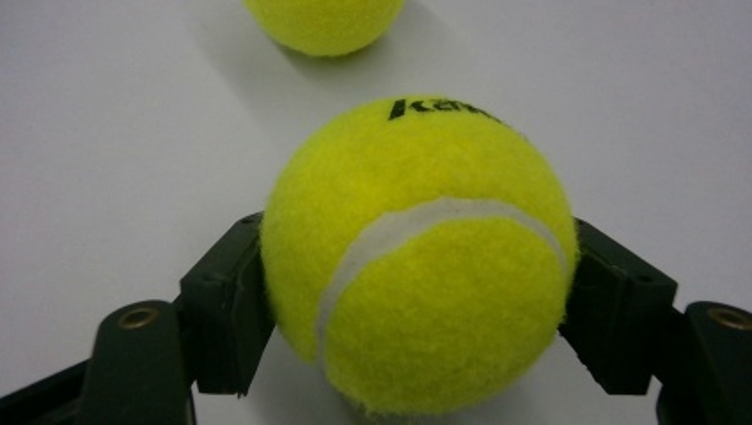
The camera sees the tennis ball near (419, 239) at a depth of 6 centimeters.
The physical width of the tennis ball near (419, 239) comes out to 5 centimeters.
